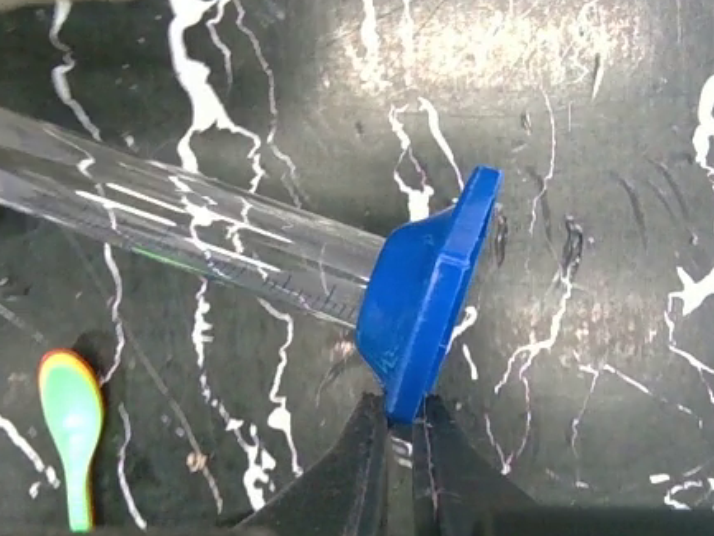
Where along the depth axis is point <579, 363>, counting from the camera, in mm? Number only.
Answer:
218
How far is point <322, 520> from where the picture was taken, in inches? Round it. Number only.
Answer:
3
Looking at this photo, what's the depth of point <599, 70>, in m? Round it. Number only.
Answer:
0.20
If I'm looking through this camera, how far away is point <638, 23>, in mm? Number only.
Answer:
199
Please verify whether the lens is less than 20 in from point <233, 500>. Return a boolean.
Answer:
true
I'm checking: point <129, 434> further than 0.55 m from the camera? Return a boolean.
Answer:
false
